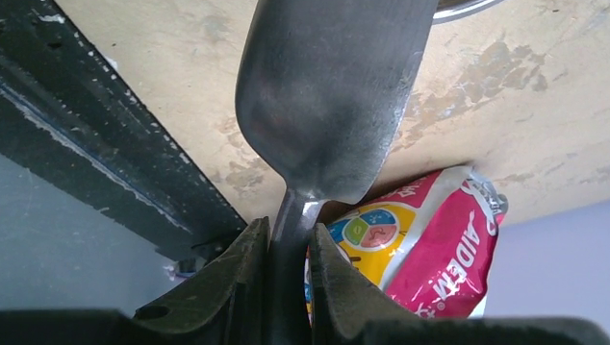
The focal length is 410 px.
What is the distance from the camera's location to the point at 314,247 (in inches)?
4.45

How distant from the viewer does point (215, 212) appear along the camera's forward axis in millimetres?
483

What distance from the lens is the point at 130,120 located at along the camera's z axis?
304 millimetres

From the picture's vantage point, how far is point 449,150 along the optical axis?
0.466 meters

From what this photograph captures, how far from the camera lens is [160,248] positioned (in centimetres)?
53.9

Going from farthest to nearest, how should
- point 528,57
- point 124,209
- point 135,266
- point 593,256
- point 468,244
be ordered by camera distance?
point 593,256 > point 135,266 > point 468,244 > point 124,209 > point 528,57

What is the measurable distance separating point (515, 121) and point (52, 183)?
45.2 cm

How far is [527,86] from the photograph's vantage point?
14.84 inches

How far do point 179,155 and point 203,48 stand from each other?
0.126 metres

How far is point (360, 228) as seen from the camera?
47.0 centimetres

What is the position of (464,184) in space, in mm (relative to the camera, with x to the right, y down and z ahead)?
(189, 15, 487)

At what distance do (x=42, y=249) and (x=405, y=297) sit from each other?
404mm

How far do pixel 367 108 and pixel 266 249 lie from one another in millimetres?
51

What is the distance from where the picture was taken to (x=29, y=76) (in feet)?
0.812

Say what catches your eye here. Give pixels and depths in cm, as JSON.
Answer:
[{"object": "scoop", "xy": [335, 59], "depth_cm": 9.4}]

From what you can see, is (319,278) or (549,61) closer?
(319,278)

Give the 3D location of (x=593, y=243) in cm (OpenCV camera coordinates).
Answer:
(59.5, 14.7, 84.1)

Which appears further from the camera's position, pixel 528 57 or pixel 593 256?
pixel 593 256
